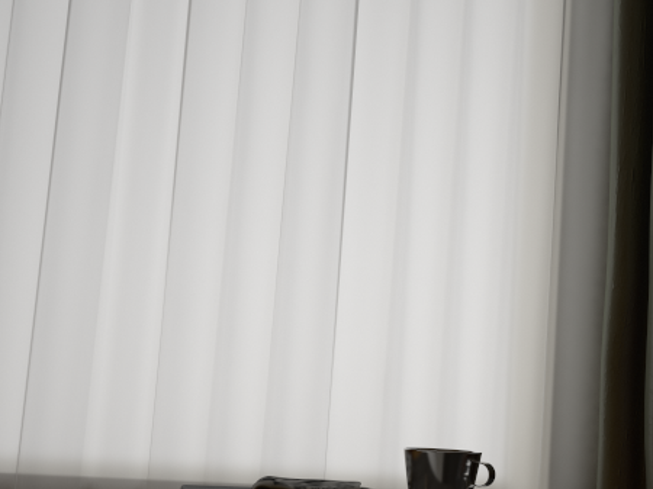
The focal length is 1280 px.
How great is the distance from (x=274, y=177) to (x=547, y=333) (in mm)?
626

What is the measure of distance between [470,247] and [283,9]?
0.61 metres

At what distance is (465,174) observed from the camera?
256cm

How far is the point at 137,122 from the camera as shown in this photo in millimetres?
2559

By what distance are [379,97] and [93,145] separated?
0.57 meters

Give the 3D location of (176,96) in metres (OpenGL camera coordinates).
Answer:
(-0.29, 0.29, -2.58)

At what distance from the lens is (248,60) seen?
8.40 feet

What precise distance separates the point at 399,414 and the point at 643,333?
1.65 feet

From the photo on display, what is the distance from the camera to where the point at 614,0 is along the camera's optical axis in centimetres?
254

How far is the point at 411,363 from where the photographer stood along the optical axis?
254 centimetres

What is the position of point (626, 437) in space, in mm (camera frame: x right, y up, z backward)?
(577, -373, -2430)

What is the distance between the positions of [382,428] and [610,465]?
0.45 metres

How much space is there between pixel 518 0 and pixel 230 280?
0.82 metres

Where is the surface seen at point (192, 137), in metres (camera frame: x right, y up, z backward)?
(-0.26, 0.21, -2.54)

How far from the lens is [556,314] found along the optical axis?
2.53 metres

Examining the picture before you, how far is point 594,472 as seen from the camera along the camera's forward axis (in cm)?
253

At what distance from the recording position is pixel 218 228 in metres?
2.55

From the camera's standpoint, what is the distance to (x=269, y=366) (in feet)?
8.20
